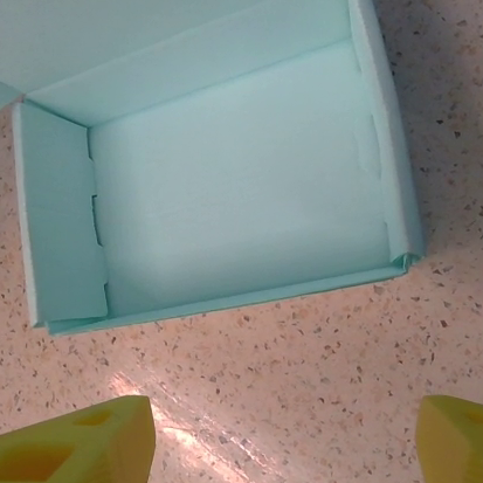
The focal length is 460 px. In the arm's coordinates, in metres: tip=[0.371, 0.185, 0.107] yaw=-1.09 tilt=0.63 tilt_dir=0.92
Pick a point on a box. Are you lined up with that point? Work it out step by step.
Box: at (209, 144)
Spot straight below the gripper: (355, 357)
Error right in the picture ≈ -0.065 m
Error up in the picture ≈ 0.096 m
Picture right, in the arm's axes = (cos(yaw), sin(yaw)) = (cos(-1.09), sin(-1.09)) = (0.462, -0.887)
Picture up, in the arm's axes = (-sin(yaw), cos(yaw)) = (0.887, 0.462)
Move = error right × picture right + error up × picture up = -0.065 × (0.462, -0.887) + 0.096 × (0.887, 0.462) = (0.055, 0.102) m
New position = tip + move = (0.371, 0.185) + (0.055, 0.102) = (0.426, 0.287) m
Length of the move = √(0.055² + 0.102²) = 0.116 m
Lined up (within 0.02 m)? 0.116 ≥ 0.02, so no
